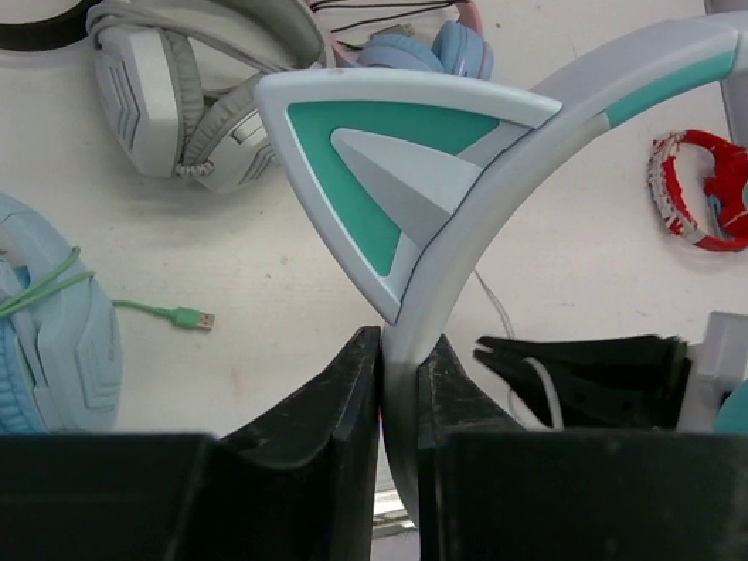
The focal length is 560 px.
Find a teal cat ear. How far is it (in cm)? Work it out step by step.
Position in the image: (383, 149)
Edges: (293, 72), (460, 202)
Size in the image = √((460 − 293)² + (202 − 72)²) = 212 px
True size ≈ 3.8 cm
Distance from the camera = focal length × true size / size in the image = 560 × 3.8 / 212 = 10.0 cm
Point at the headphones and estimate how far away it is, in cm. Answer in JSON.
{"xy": [174, 128], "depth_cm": 37.6}
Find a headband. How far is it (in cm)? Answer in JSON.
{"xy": [735, 160], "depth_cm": 70.3}
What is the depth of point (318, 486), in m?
0.061
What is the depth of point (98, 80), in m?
0.392
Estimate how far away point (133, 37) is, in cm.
36.4
